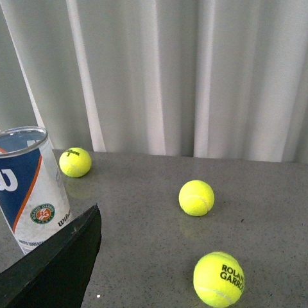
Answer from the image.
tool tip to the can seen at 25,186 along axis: 15.7 cm
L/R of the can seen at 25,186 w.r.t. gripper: left
